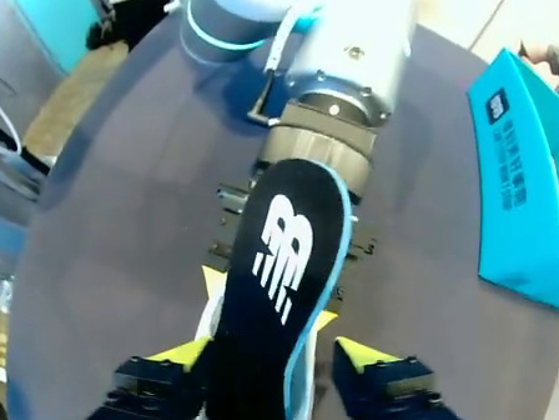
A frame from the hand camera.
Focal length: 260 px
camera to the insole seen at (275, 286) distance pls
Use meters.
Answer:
approximately 0.125 m
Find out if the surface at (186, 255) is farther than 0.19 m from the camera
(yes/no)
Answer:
yes
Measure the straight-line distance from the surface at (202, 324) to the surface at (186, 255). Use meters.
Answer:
approximately 0.113 m
